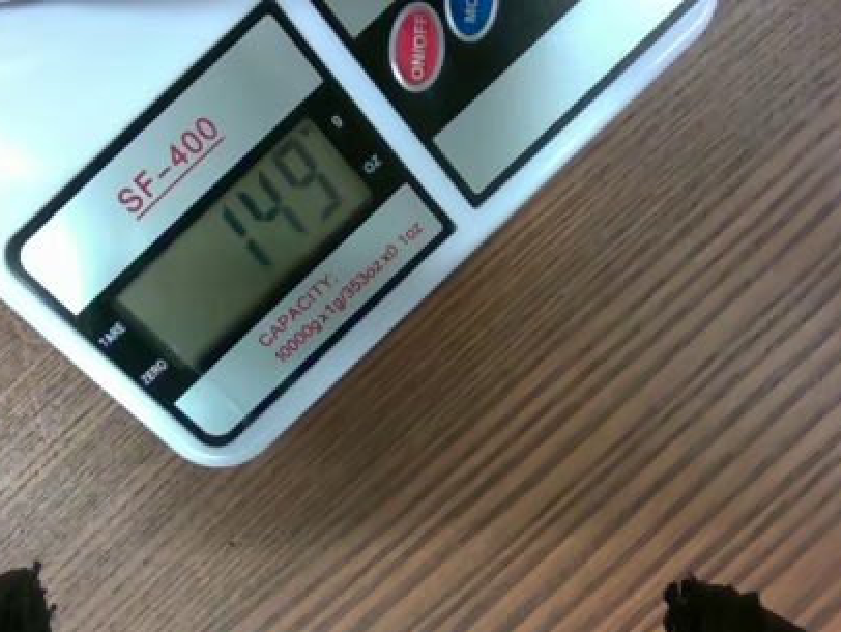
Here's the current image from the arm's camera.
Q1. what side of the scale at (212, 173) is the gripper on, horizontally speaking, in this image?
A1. right

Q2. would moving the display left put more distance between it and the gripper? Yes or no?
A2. yes

